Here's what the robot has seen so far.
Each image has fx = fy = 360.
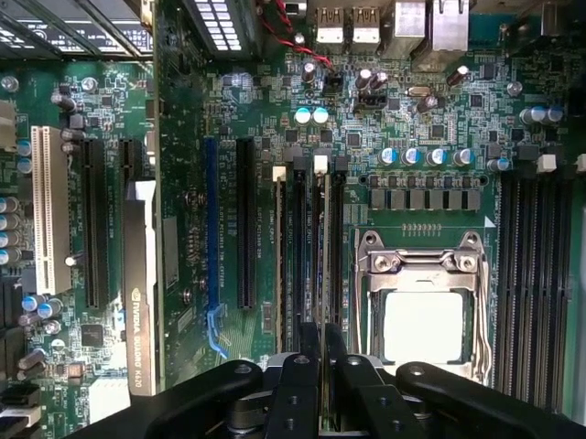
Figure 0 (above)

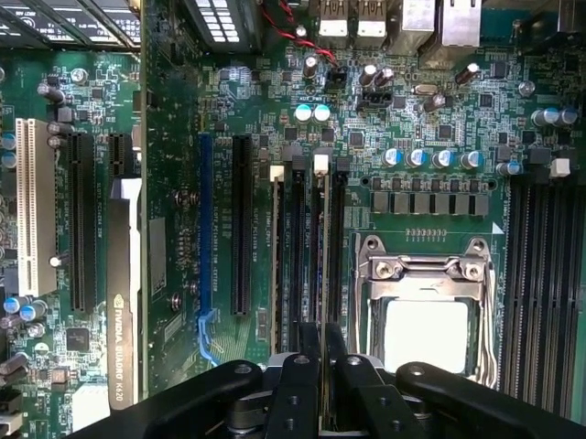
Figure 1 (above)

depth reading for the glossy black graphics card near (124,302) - 118 mm
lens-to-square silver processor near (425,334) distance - 185 mm
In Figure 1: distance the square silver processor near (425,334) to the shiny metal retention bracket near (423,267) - 34 mm
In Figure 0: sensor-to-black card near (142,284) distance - 128 mm
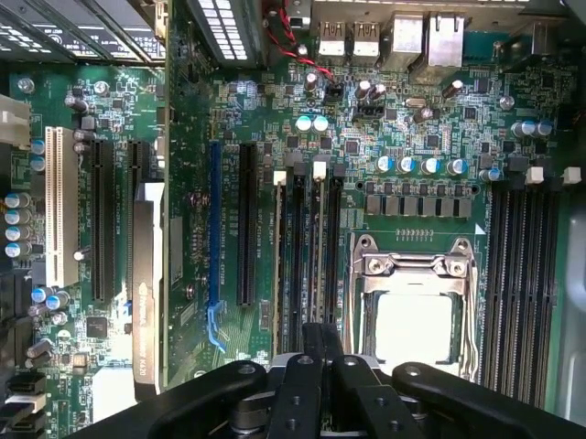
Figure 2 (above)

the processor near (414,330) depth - 204 mm
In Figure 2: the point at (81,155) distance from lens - 200 mm
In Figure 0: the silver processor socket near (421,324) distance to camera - 194 mm
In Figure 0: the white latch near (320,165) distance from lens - 177 mm
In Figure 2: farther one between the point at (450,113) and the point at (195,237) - the point at (450,113)
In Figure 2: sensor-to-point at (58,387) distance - 209 mm
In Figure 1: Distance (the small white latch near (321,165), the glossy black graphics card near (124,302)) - 99 mm
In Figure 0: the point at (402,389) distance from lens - 99 mm
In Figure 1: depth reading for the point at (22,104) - 181 mm
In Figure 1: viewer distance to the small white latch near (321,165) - 166 mm
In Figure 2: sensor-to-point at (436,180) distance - 205 mm
